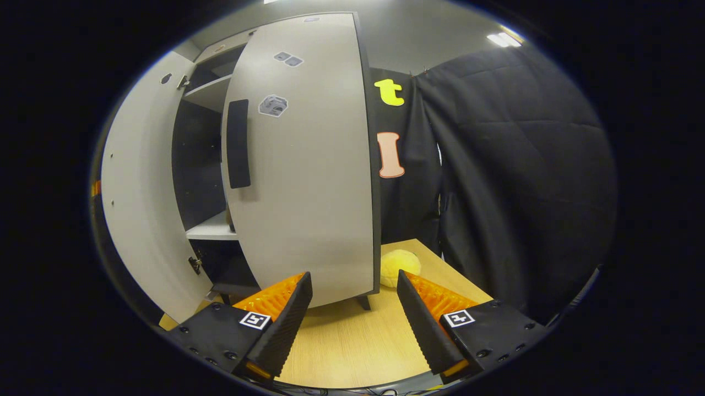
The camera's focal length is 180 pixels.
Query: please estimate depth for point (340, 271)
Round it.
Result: Point (340, 271) sits 0.34m from the camera.
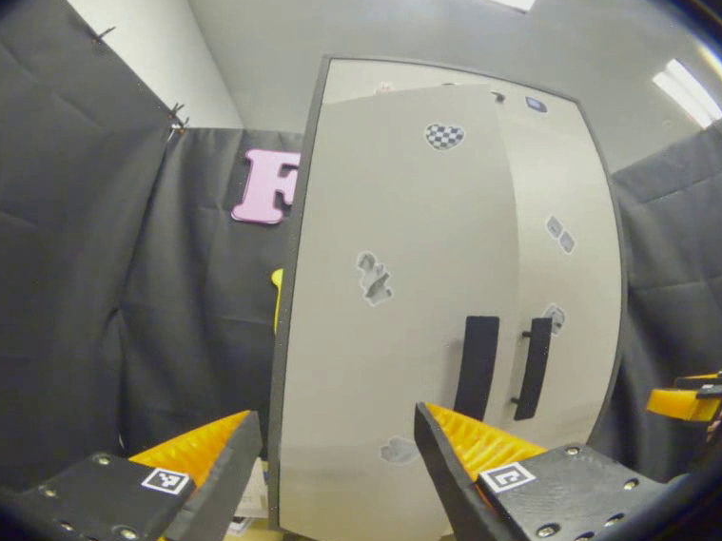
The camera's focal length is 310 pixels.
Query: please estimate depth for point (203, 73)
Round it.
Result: Point (203, 73) sits 1.54m from the camera.
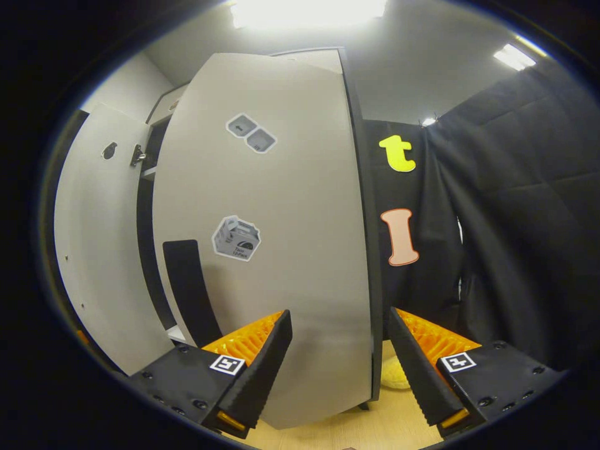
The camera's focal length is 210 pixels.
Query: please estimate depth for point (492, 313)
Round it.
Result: Point (492, 313) sits 0.47m from the camera.
